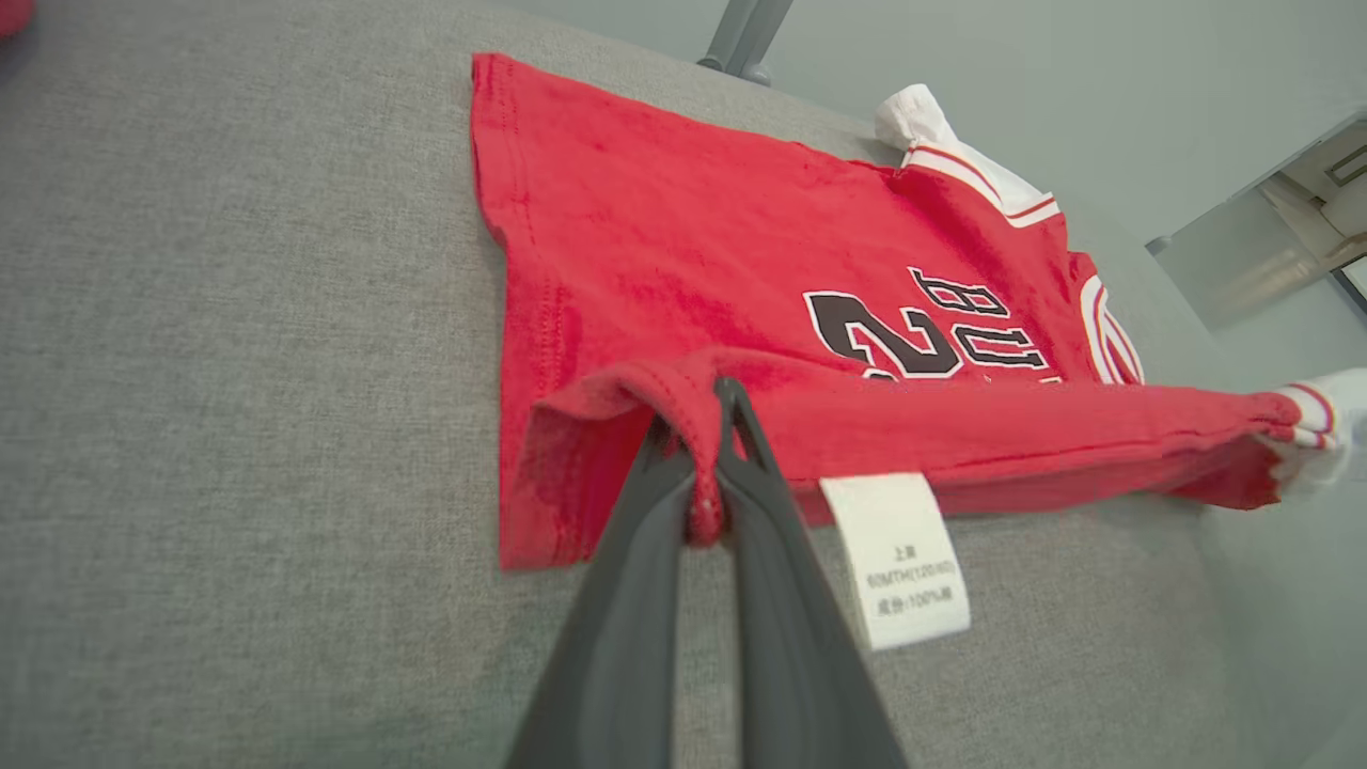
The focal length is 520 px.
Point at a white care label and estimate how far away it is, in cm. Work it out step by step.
Pixel: (904, 564)
Edge pixels: (874, 476), (924, 638)
Size in the image = √((924 - 874)² + (638 - 476)²) = 170 px
True size ≈ 3.2 cm
Depth = focal length · true size / size in the image = 520 · 3.2 / 170 = 9.8 cm
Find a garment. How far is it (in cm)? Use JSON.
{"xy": [866, 286], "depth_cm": 27.2}
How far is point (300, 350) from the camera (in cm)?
15.3
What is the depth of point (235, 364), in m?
0.14
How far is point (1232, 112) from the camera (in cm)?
76.2
